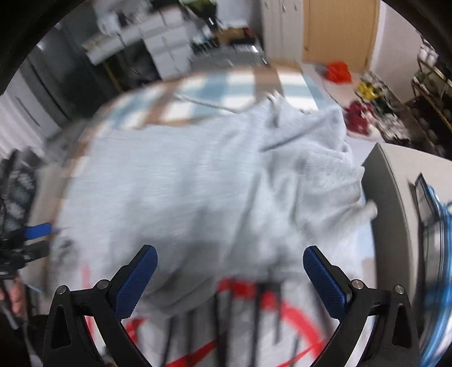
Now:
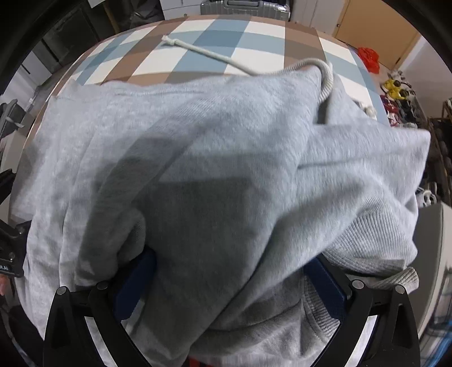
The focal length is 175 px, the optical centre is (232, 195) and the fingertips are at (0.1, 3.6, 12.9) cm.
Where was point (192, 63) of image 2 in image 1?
[197, 110]
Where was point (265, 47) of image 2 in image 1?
[240, 91]
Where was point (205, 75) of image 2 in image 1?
[206, 116]
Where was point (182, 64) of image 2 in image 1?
[192, 111]
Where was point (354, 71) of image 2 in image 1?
[305, 90]
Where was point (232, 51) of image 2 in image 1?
[219, 98]
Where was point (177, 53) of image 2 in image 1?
[187, 105]
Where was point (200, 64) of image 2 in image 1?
[201, 110]
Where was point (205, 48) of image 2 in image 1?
[203, 100]
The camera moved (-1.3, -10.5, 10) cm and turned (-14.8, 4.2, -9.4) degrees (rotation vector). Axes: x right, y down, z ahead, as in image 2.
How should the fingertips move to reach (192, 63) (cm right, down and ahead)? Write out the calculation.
Same point in image 1: (197, 110)
Lens distortion: too large to triangulate
Depth by eye ≈ 15.4 cm
Right of the camera ≈ -4.6 cm
Down from the camera ≈ -15.1 cm
Offset = (right, down, depth) - fingertips = (-4.6, -15.1, 15.4) - (0.1, 3.6, 12.9) = (-4.7, -18.7, 2.5) cm
Between the fingers? no
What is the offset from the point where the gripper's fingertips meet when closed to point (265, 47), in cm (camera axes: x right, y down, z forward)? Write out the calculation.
Same point in image 1: (240, 91)
Lens distortion: too large to triangulate
Depth by eye ≈ 16.4 cm
Right of the camera ≈ 4.3 cm
Down from the camera ≈ -19.5 cm
Offset = (right, down, depth) - fingertips = (4.3, -19.5, 16.4) - (0.1, 3.6, 12.9) = (4.2, -23.1, 3.5) cm
Between the fingers? no
